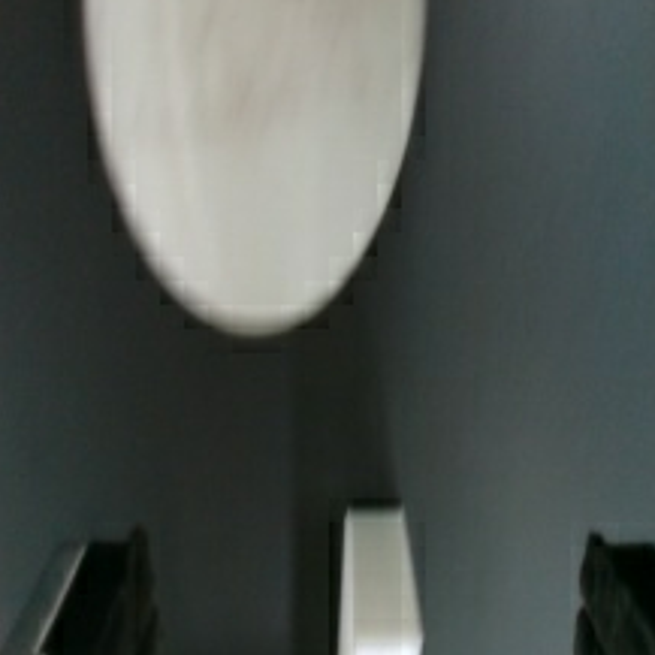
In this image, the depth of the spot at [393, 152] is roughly 7.9cm.
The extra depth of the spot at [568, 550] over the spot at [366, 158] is 10.8cm.
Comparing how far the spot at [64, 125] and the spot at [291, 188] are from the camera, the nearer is the spot at [291, 188].
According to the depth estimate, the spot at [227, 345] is 14.8cm from the camera.
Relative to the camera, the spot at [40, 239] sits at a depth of 13.4cm.
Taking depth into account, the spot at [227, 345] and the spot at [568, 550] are 13.9cm apart.
